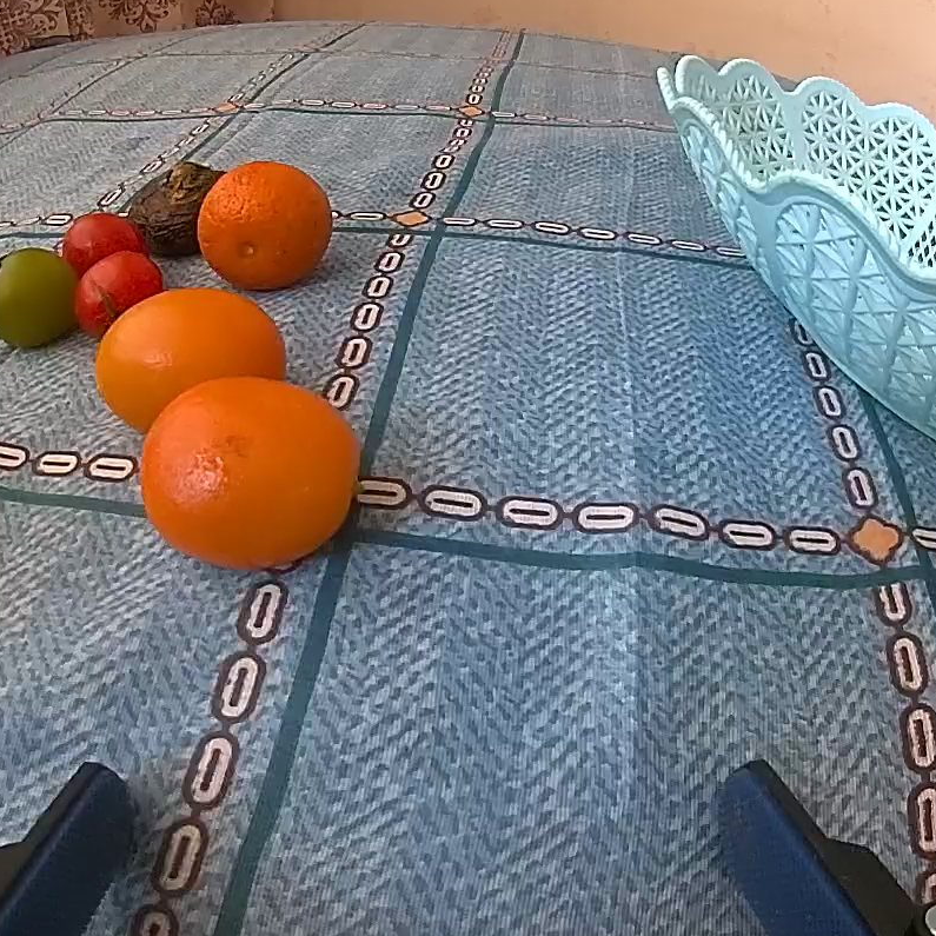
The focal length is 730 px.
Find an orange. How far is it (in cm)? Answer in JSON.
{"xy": [246, 470], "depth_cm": 12.2}
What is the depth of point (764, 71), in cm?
19.2
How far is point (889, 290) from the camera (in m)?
0.104
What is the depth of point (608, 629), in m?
0.129
